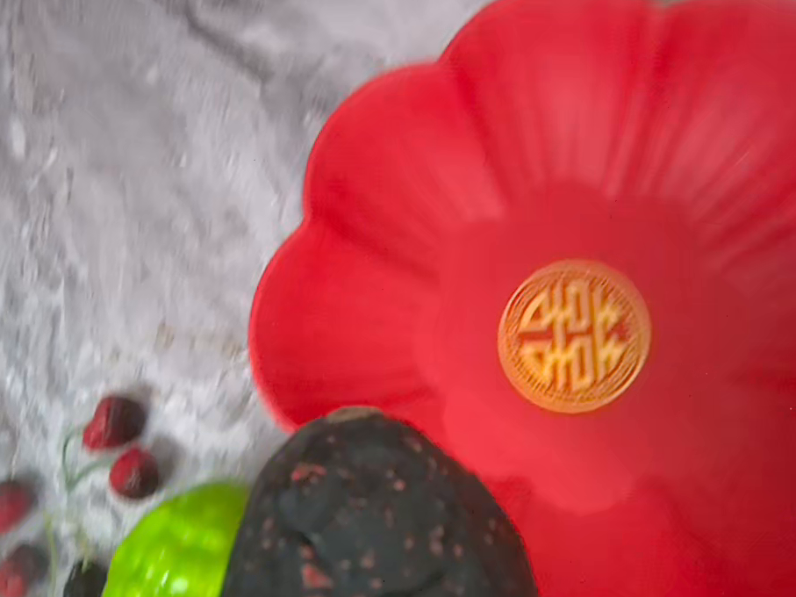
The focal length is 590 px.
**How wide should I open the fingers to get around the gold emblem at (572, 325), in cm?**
6.0 cm

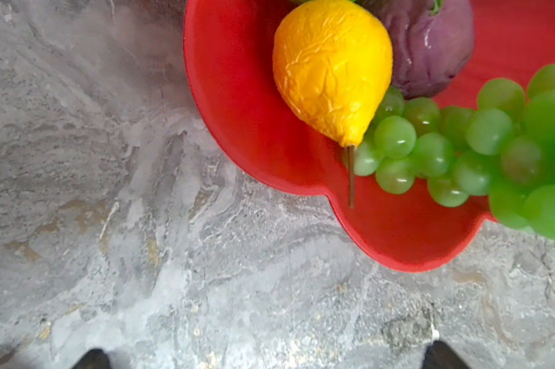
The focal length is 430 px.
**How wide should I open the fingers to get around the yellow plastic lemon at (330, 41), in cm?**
5.1 cm

